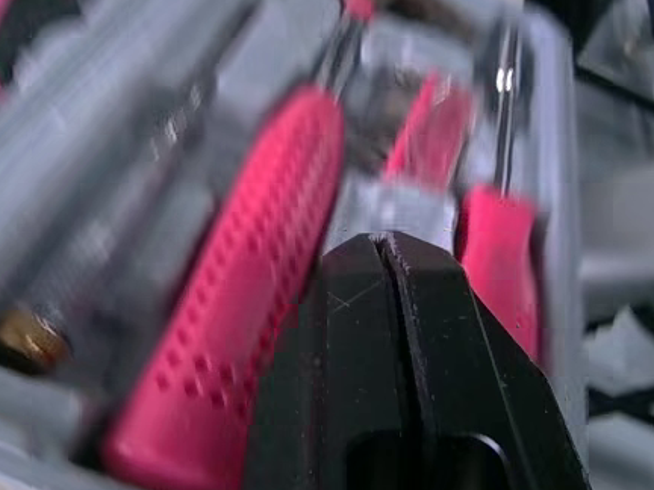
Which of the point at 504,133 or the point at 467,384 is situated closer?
the point at 467,384

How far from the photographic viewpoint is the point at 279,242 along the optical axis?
0.402 feet

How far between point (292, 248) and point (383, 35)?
0.300 feet

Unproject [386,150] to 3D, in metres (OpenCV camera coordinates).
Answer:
(0.015, -0.025, 0.157)

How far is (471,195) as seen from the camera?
153mm

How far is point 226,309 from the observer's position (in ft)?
0.359

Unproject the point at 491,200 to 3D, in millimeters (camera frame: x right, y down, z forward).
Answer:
(41, -11, 152)

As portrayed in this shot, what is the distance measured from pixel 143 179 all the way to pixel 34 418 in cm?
5.3

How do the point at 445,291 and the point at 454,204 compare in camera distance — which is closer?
the point at 445,291

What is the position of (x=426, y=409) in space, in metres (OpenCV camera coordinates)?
(0.009, 0.016, 0.058)

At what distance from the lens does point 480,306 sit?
0.233ft

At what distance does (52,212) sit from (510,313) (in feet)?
0.319

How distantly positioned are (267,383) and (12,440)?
0.047m

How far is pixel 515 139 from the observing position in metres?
0.177

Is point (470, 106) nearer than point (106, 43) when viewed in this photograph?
No

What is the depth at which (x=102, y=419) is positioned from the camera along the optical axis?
9.5cm

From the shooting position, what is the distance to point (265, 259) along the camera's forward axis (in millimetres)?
119

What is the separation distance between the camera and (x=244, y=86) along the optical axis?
0.145 m

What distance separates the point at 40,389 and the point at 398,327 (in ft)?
0.197

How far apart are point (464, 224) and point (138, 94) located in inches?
3.28

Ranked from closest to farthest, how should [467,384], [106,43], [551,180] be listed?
[467,384], [106,43], [551,180]

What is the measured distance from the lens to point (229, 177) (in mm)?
136

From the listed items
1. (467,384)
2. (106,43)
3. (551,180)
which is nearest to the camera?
(467,384)
